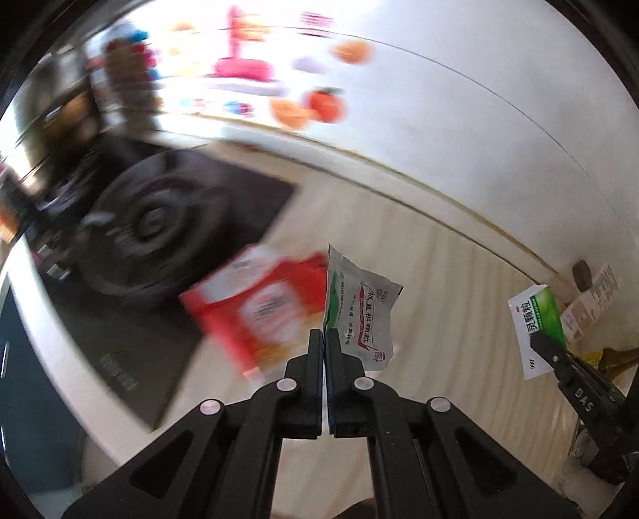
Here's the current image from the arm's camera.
<question>The black cooktop @ (167, 224) is further than the white sachet @ (366, 315) by how much? I need it in inches.</question>
<answer>5.0</answer>
<question>Check whether the distance from the camera to the red-and-white wrapper @ (259, 308) exceeds 21 inches. (yes/no)</question>
<answer>No.</answer>
<question>Find the difference in distance from the camera, the point at (497, 345) versus the point at (264, 410). I need it in inches.</question>
<answer>8.8</answer>
<question>Compute the depth of the pale wood-grain counter @ (439, 280) in camera coordinates. I need it in inches.</question>
<answer>12.5</answer>
<question>Estimate depth: the point at (493, 148). I need it in inches.</question>
<answer>9.4</answer>
